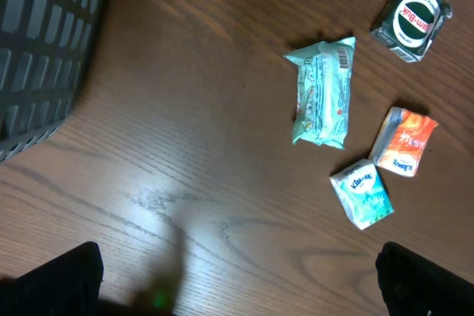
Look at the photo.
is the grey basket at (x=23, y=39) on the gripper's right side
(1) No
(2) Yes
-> 1
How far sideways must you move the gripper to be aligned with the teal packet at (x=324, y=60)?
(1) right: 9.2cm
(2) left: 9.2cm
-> 1
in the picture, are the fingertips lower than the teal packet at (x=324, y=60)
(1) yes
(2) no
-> 1
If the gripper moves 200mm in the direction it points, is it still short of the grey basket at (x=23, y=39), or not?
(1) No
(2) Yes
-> 1
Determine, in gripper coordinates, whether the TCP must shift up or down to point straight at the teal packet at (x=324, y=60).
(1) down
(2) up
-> 2
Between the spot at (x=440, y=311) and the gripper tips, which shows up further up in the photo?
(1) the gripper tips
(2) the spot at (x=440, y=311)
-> 1
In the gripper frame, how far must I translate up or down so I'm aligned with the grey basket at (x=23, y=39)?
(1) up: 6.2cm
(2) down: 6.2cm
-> 1
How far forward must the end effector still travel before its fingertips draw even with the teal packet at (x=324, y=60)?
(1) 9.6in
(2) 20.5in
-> 1
